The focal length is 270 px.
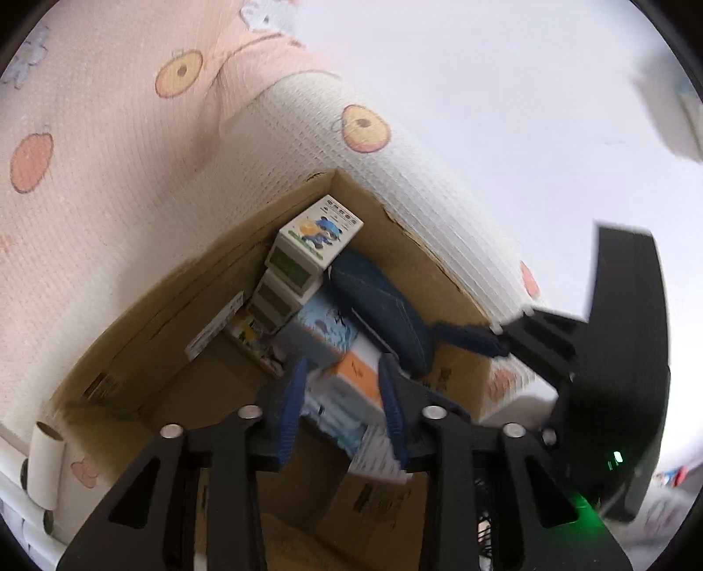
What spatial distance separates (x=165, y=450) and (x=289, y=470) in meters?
0.27

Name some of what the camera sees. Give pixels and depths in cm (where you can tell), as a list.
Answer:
- dark blue pouch (382, 303): 24.7 cm
- open cardboard box (396, 219): 24.3 cm
- orange-and-white box (356, 377): 23.0 cm
- rolled white waffle blanket (396, 153)
- light blue tissue pack (323, 329): 23.5 cm

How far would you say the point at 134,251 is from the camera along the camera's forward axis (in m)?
0.27

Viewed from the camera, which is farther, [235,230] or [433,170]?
[433,170]

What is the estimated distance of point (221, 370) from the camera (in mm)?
273

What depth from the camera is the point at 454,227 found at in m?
0.24

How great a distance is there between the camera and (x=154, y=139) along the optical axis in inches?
9.27

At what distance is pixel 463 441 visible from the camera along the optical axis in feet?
0.21

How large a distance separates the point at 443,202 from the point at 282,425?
9.35 inches

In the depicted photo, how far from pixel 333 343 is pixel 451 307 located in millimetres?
122

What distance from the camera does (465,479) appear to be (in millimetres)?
50

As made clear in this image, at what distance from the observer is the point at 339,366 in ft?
0.75

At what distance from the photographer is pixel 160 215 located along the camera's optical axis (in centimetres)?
29.6

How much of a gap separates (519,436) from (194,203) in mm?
409

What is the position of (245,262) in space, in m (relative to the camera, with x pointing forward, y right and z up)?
(0.209, -0.084, 0.025)

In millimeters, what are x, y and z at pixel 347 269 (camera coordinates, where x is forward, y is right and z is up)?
(242, 0, 21)

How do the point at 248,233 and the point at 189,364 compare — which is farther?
the point at 189,364

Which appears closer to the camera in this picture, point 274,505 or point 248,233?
point 248,233
